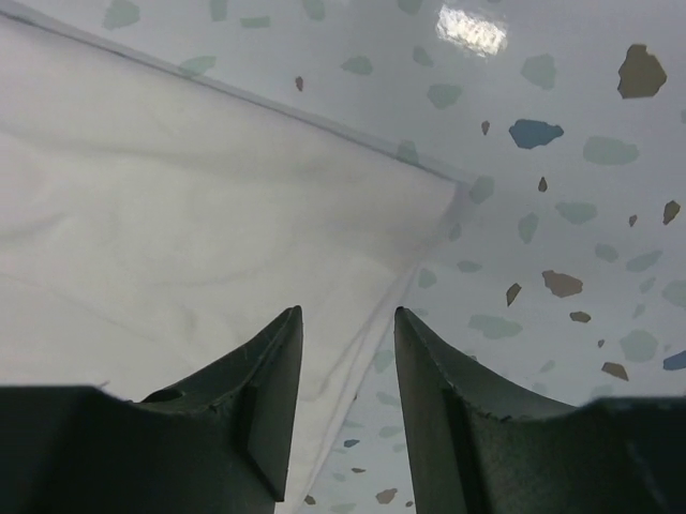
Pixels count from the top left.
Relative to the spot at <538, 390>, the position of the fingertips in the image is higher.
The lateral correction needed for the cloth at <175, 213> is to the left.
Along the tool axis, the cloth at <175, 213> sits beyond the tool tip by 57 millimeters.
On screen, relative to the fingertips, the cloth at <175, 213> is higher.
